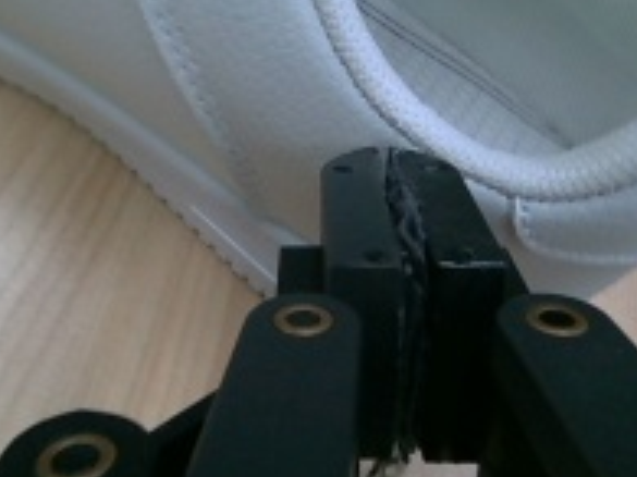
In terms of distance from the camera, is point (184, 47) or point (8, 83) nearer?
point (184, 47)

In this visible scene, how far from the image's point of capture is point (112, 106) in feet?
0.50

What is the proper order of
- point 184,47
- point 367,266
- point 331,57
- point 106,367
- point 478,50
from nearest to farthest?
point 367,266 < point 331,57 < point 184,47 < point 106,367 < point 478,50

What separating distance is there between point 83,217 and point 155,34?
55mm

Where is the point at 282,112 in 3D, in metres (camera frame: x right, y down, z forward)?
(-0.006, -0.022, 0.122)

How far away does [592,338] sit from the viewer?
0.07 m

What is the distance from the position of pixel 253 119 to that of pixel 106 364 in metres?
0.06

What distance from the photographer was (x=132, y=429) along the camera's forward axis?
64 millimetres

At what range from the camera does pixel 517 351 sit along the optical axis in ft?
0.23

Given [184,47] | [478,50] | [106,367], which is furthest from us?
[478,50]

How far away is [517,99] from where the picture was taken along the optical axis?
0.595 ft

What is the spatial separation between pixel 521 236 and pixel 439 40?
75mm

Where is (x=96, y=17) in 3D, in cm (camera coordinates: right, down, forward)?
(-4.2, -4.2, 13.1)

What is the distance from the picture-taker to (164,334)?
0.16m

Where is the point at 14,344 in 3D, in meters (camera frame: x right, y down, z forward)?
(-0.064, 0.022, 0.150)

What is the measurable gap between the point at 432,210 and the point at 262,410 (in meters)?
0.04

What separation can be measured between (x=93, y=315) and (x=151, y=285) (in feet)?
0.05

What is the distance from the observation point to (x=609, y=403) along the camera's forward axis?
63mm

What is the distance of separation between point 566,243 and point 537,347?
0.07m

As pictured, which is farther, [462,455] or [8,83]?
[8,83]

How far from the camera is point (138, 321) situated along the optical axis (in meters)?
0.16

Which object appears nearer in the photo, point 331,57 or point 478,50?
point 331,57

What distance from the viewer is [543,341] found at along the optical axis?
2.83 inches
